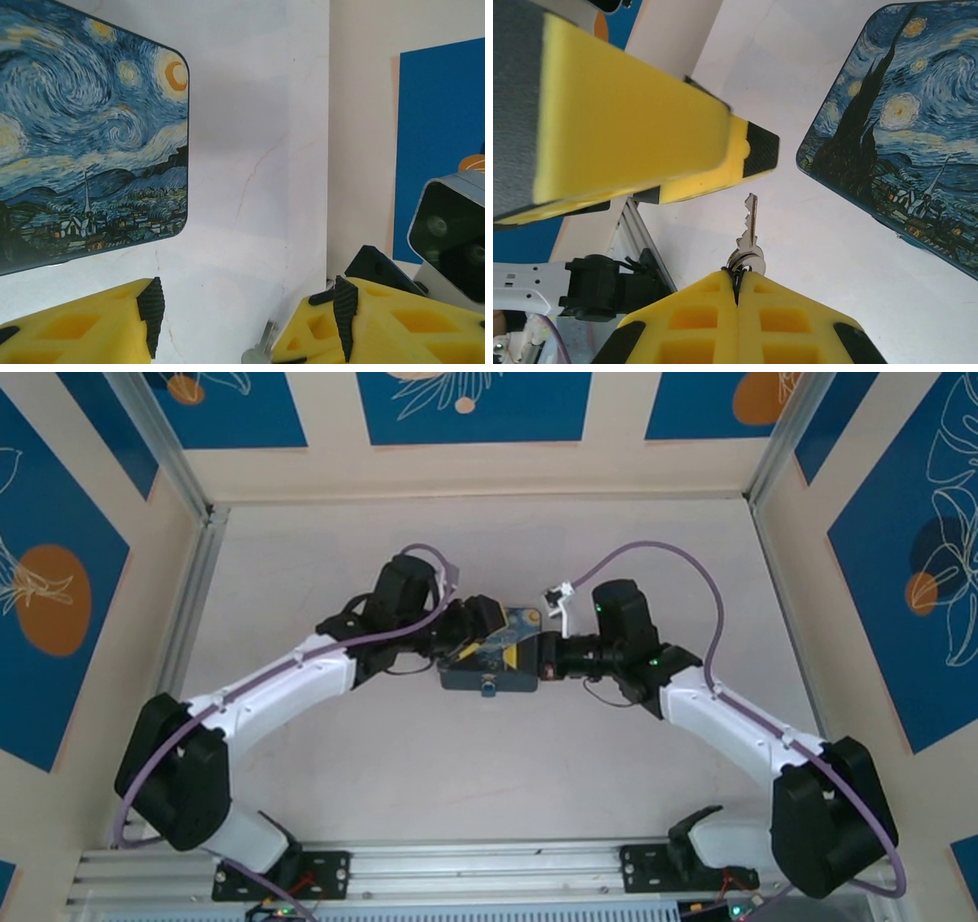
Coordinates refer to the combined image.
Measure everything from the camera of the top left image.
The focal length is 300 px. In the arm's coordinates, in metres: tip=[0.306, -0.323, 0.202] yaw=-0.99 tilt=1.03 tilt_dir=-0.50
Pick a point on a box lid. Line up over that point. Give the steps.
Box lid: at (84, 136)
Going straight down, the gripper lands at: (78, 245)
Error right in the image ~ 0.004 m
Error up in the image ~ 0.057 m
Image right, in the arm's axes = (cos(yaw), sin(yaw)) = (cos(-0.99), sin(-0.99)) = (0.549, -0.836)
Image up, in the arm's axes = (-sin(yaw), cos(yaw)) = (0.836, 0.549)
Move = error right * image right + error up * image up = 0.004 * (0.549, -0.836) + 0.057 * (0.836, 0.549) = (0.050, 0.028) m
Target = tip + move = (0.306, -0.323) + (0.050, 0.028) = (0.356, -0.295) m
Distance to move = sqrt(0.050**2 + 0.028**2) = 0.057 m
Already lined up (within 0.02 m)? 0.057 >= 0.02, so no
